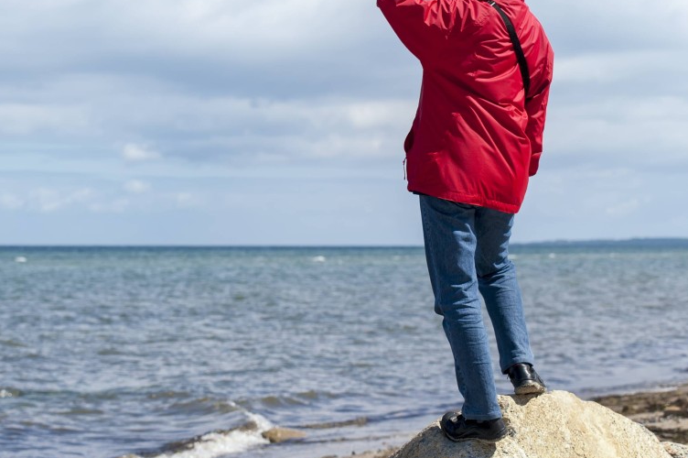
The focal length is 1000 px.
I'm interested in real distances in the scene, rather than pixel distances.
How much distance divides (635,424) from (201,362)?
12.8 metres

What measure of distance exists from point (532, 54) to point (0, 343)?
17.3m

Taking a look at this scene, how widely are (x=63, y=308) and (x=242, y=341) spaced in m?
9.87

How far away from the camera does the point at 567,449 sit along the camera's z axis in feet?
16.6

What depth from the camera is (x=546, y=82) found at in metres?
4.83

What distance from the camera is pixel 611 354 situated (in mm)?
19778

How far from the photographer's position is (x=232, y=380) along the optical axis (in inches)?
627

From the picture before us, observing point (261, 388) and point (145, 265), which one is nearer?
point (261, 388)

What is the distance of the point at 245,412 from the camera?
13.6 meters

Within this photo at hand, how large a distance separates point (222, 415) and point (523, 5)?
32.0ft

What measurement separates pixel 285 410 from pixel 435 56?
1034 centimetres

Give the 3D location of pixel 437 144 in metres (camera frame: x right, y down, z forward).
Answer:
(0.41, -0.37, 4.46)

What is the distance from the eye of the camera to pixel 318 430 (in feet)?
42.4

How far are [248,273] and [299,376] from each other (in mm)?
39819

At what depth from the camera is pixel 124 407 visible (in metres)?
13.8

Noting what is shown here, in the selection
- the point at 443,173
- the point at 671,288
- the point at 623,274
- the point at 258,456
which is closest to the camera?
the point at 443,173

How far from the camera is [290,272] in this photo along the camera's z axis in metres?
58.2

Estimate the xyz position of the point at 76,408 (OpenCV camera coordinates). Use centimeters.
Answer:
(-366, 247, 1351)

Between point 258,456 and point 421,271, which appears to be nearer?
point 258,456

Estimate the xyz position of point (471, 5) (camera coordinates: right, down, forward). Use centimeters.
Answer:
(56, -98, 447)

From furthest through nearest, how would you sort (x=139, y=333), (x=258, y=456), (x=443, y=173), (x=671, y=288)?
(x=671, y=288)
(x=139, y=333)
(x=258, y=456)
(x=443, y=173)

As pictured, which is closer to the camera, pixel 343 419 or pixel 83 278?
pixel 343 419

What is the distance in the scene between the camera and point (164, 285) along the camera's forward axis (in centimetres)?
4174
